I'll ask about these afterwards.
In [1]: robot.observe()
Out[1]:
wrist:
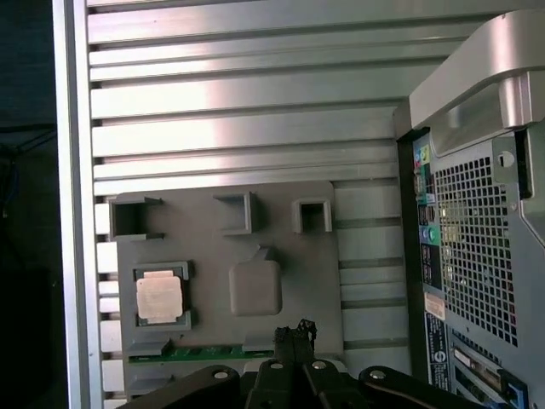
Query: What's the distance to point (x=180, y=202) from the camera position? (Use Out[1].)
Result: 33.6cm
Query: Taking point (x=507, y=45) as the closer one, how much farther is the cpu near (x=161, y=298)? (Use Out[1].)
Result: 15.0cm
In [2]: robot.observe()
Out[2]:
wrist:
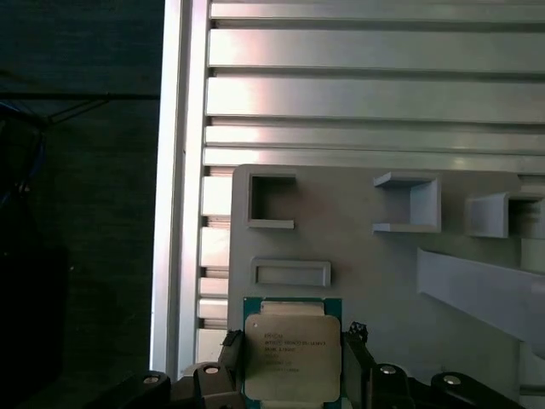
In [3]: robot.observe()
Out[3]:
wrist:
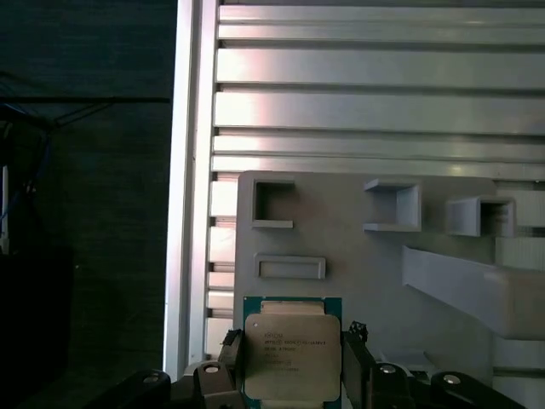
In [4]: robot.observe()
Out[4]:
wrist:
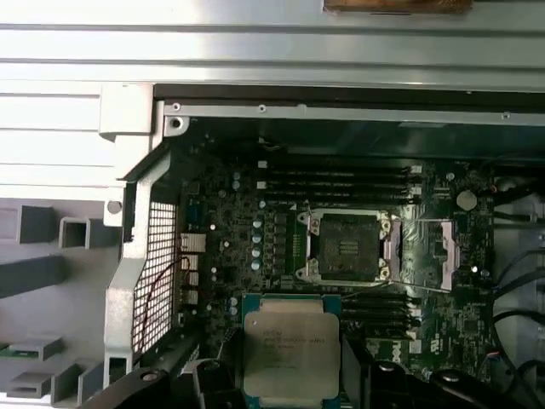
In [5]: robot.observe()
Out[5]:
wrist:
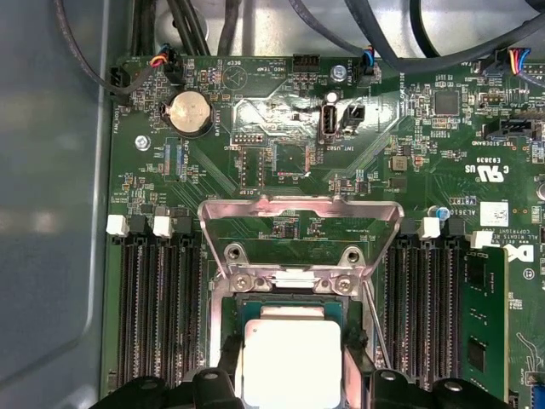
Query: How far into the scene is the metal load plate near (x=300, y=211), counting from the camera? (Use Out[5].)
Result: 16.1cm
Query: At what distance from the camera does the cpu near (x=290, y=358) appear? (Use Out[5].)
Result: 14.7cm
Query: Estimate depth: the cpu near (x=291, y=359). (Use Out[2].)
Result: 15.1cm
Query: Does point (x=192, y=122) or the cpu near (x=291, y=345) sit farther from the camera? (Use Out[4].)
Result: point (x=192, y=122)
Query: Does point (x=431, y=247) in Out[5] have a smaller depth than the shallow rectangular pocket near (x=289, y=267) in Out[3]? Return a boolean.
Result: true
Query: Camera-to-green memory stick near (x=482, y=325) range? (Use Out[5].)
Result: 13.7cm
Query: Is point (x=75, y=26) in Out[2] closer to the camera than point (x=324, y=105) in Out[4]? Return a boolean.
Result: false
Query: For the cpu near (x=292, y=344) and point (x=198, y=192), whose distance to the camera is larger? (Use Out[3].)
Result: point (x=198, y=192)
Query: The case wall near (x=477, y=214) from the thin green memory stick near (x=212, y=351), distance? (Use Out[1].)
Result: 25.2cm
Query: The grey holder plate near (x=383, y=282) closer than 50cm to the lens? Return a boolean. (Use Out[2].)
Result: true
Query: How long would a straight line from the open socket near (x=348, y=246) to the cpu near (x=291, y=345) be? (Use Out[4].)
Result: 19.8cm
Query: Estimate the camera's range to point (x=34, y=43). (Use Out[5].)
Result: 11.6cm
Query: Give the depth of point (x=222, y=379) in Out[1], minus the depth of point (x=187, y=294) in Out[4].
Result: -22.0cm
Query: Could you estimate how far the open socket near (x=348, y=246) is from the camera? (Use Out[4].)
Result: 33.5cm
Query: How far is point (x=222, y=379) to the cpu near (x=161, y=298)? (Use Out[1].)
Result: 23.3cm
